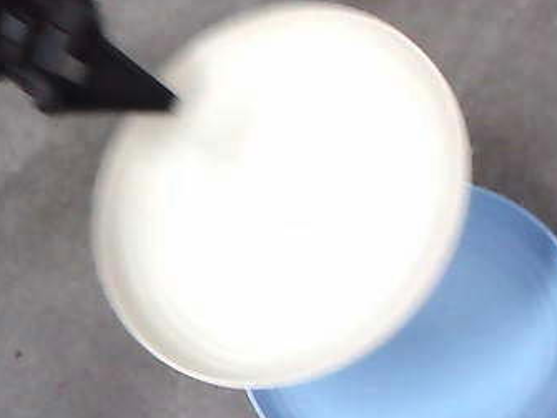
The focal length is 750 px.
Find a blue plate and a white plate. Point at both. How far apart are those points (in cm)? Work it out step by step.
Blue plate: at (421, 417), depth ≈ 42.5 cm
White plate: at (278, 217), depth ≈ 38.8 cm
Offset across the image ≈ 13.7 cm
Depth offset = 42.5 − 38.8 = 3.7 cm
Total distance = √(offset across the image² + depth offset²) = √(13.7² + 3.7²) = 14.2 cm
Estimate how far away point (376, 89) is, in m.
0.376
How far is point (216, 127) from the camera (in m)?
0.405
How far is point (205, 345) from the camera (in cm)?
37.4
